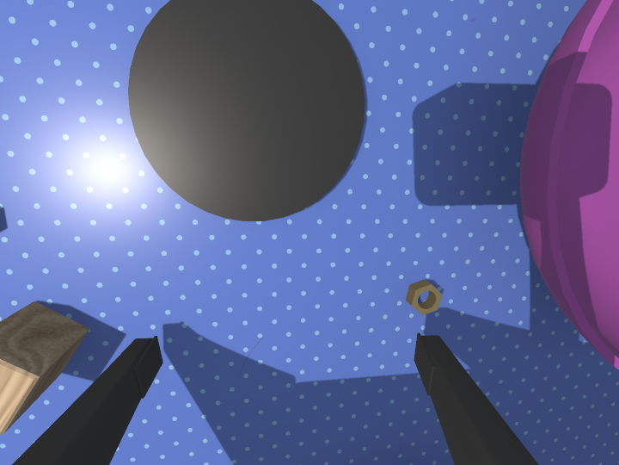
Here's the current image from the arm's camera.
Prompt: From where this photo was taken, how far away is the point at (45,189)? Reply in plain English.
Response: The point at (45,189) sits about 12.8 cm away.

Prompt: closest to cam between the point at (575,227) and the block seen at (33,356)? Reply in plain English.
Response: The block seen at (33,356) is closer.

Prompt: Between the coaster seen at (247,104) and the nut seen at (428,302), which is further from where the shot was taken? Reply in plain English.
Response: The nut lies farther out.

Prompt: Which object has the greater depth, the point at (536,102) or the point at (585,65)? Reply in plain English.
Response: The point at (585,65) is the more distant one.

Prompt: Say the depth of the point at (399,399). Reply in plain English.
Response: It's 16.7 cm away.

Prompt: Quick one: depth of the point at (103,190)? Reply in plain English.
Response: 13.1 cm.

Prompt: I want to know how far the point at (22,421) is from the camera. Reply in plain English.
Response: Roughly 14.4 cm.

